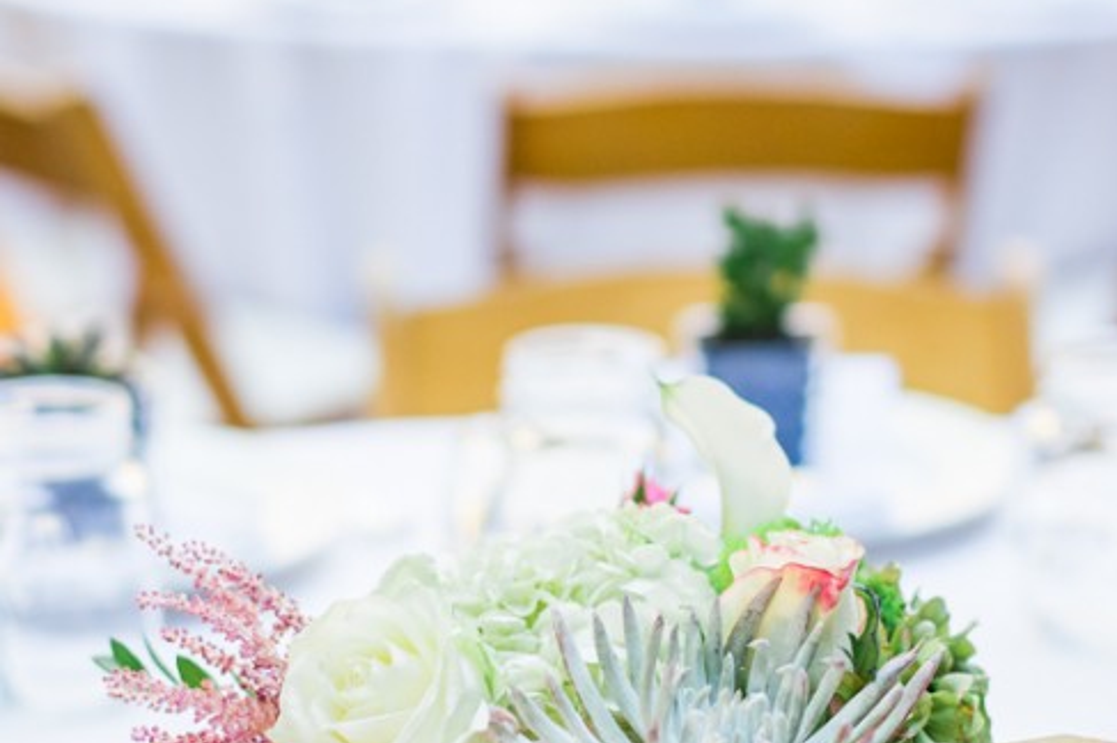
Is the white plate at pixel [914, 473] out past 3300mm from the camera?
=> no
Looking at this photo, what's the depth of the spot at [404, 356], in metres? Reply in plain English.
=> The camera is separated from the spot at [404, 356] by 2.411m.
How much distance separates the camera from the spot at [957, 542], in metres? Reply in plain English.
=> From the lens, the spot at [957, 542] is about 1.877m away.
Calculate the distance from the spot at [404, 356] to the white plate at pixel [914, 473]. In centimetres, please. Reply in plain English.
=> The spot at [404, 356] and the white plate at pixel [914, 473] sit about 54.4cm from each other.
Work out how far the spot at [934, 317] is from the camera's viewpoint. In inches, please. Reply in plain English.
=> The estimated depth of the spot at [934, 317] from the camera is 96.2in.
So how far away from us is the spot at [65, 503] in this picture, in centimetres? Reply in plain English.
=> The spot at [65, 503] lies at roughly 171.1cm from the camera.
